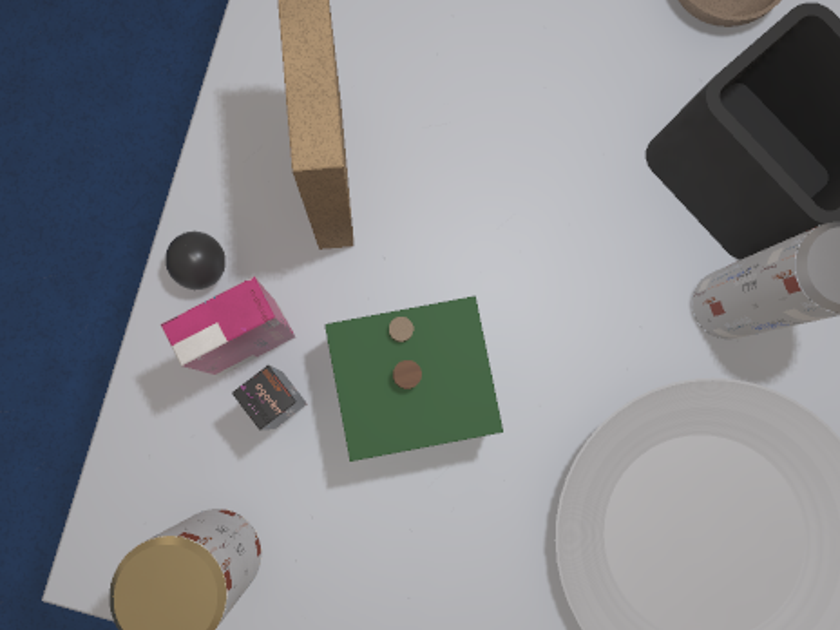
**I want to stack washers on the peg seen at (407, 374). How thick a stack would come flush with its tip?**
about 1.2 centimeters

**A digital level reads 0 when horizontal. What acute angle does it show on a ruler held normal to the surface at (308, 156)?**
about 90 deg

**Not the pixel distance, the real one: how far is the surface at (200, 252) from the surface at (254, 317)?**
about 9.7 centimeters

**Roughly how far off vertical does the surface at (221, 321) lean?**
about 90 deg

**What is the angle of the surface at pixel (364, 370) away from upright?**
about 90 deg

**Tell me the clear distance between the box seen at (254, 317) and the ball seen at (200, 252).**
about 3.1 centimeters

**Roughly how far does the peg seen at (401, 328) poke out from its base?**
about 0.7 centimeters

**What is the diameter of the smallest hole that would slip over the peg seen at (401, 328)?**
about 1.6 centimeters

